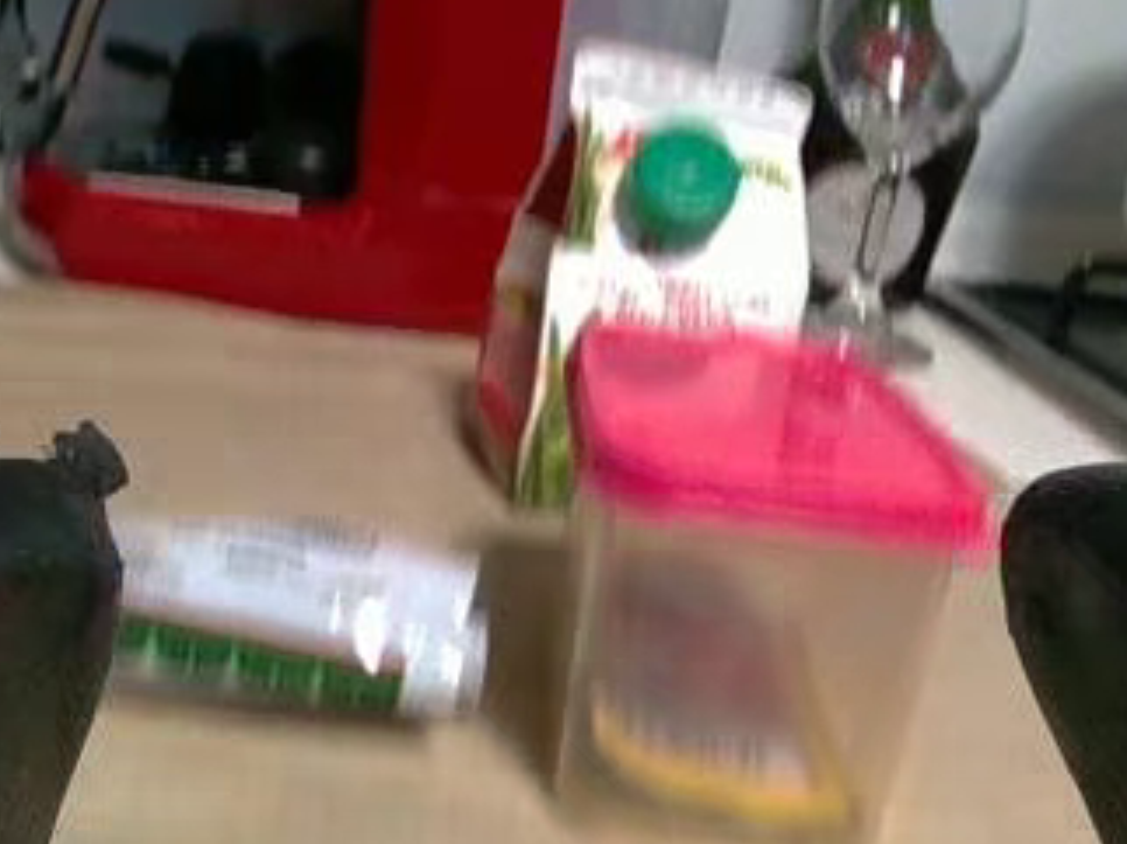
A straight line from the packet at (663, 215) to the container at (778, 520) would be 14 cm long.
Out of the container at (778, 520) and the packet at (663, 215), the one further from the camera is the packet.
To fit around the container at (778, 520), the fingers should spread 5 cm.
